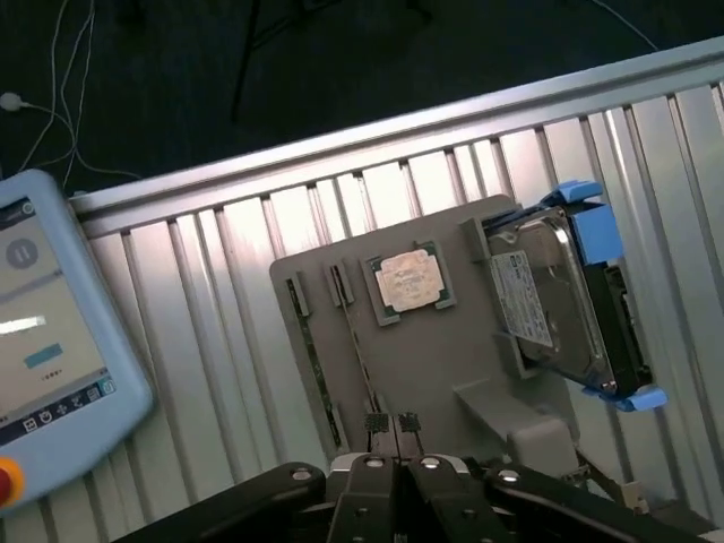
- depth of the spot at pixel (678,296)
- 37.7 centimetres
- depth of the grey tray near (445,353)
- 36.1 centimetres
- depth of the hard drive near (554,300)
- 24.8 centimetres
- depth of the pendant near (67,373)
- 33.2 centimetres
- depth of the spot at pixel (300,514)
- 9.4 centimetres
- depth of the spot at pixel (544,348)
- 28.3 centimetres
